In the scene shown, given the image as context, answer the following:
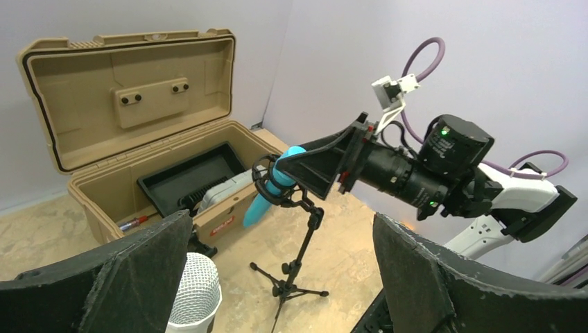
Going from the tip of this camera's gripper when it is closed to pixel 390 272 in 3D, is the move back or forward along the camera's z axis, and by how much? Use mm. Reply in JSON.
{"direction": "back", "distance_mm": 30}

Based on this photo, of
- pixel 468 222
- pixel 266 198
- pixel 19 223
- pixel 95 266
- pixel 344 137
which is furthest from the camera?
pixel 468 222

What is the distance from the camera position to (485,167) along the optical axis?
42.5 centimetres

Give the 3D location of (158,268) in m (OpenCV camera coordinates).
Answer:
(-0.052, 0.037, 0.110)

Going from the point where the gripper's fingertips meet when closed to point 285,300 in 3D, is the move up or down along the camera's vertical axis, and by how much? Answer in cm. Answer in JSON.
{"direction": "down", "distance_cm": 25.8}

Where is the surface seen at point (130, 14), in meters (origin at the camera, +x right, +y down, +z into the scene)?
(-0.363, -0.332, 0.634)

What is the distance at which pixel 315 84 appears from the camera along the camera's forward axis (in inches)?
40.12

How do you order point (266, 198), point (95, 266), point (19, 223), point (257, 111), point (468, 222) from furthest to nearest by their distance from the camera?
1. point (257, 111)
2. point (468, 222)
3. point (19, 223)
4. point (266, 198)
5. point (95, 266)

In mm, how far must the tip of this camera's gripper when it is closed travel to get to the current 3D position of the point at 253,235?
672

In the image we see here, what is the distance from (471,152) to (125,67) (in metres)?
0.621

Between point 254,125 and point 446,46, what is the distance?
2.414ft

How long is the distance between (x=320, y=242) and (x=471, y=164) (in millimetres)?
560

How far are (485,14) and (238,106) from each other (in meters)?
0.763

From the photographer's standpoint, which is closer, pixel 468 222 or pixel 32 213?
pixel 32 213

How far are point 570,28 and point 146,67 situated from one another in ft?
2.875

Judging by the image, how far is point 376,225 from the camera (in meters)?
0.140

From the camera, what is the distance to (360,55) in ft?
2.908

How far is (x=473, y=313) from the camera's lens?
64 mm

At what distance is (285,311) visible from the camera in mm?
659

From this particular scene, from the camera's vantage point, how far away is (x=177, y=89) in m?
0.695

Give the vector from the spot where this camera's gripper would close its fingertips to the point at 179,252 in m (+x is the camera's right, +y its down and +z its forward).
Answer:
(-0.044, 0.012, -0.018)

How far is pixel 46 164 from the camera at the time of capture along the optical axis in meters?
0.679

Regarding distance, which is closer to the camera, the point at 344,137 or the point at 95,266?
the point at 95,266

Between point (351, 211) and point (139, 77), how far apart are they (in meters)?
0.701

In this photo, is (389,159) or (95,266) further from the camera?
(389,159)

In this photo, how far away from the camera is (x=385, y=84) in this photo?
1.145 feet

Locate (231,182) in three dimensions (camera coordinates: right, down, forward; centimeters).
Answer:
(-15.7, 3.1, 70.3)
